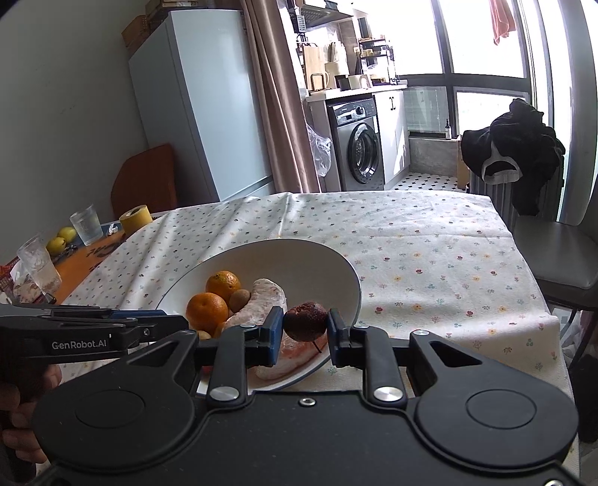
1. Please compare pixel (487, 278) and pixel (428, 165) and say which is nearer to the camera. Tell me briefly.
Going with pixel (487, 278).
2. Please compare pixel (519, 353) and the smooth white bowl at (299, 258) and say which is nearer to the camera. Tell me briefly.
Going with pixel (519, 353).
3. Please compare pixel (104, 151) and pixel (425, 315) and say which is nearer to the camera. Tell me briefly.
Going with pixel (425, 315).
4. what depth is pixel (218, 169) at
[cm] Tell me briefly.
About 108.1 cm.
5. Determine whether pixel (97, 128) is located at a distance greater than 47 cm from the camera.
yes
